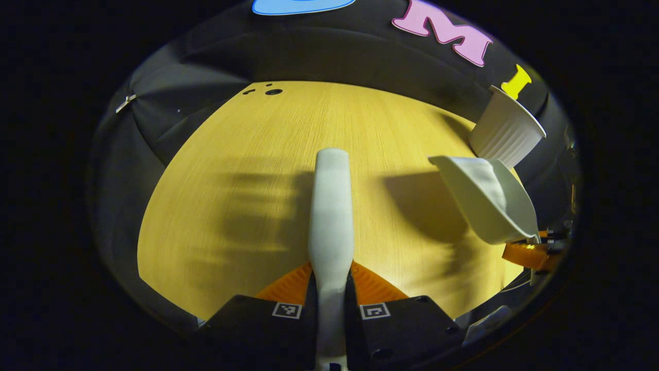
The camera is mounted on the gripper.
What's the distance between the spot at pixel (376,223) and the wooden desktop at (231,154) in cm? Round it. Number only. 28
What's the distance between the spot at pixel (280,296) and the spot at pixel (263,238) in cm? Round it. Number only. 12
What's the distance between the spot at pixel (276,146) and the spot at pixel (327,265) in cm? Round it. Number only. 25
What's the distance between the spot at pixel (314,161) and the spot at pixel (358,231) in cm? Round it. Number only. 14
